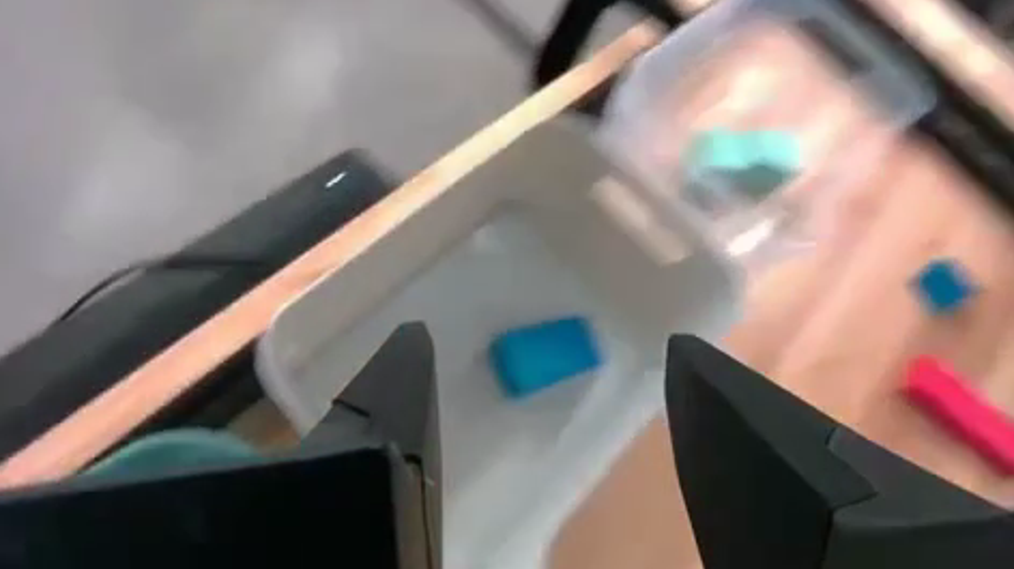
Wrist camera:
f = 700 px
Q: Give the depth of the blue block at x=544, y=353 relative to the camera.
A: Around 0.355 metres.
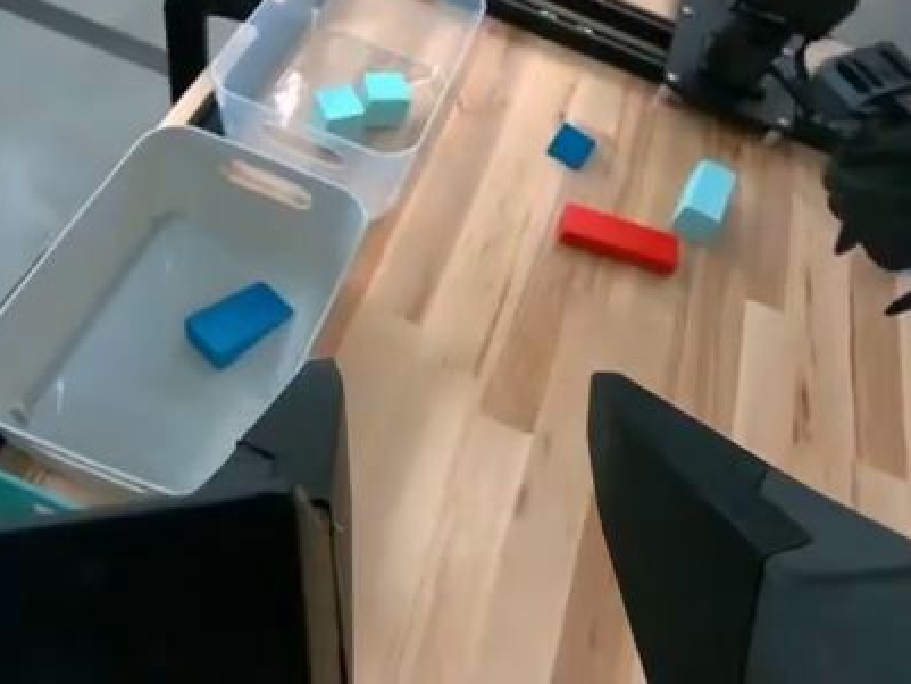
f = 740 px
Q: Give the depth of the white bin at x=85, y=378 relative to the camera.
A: Around 0.412 metres.
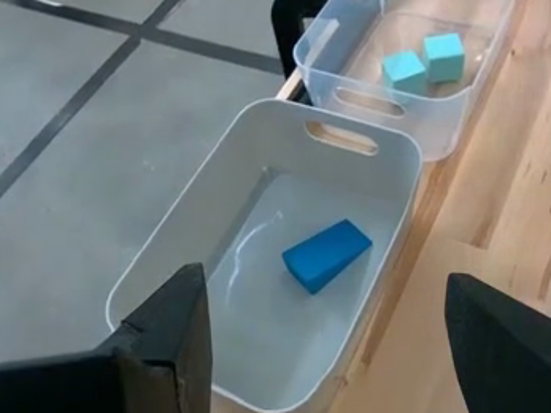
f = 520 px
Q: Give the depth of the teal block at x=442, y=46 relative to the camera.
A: Around 0.449 metres.
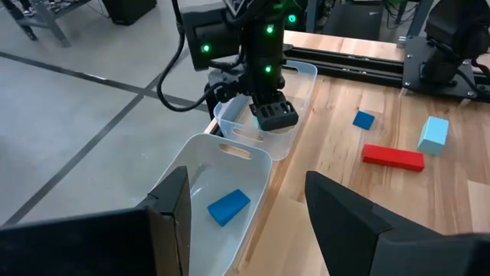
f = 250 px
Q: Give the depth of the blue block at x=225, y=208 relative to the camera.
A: Around 0.371 metres.
